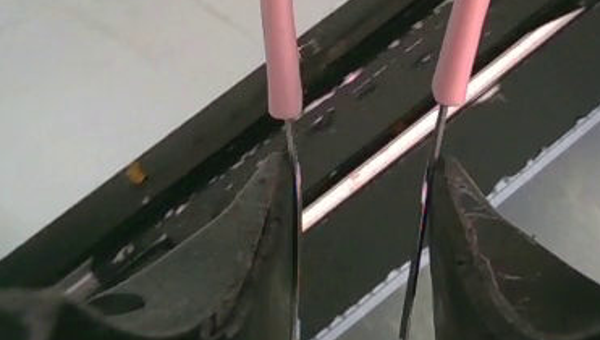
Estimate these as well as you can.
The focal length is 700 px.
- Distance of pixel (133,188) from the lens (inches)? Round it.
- 16 in
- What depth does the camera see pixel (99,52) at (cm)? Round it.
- 36 cm
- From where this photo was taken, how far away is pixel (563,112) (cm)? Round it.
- 43 cm
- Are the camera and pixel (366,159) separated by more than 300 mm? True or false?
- True
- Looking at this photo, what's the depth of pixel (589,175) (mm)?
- 450 mm
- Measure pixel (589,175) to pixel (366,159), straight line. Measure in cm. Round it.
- 16 cm
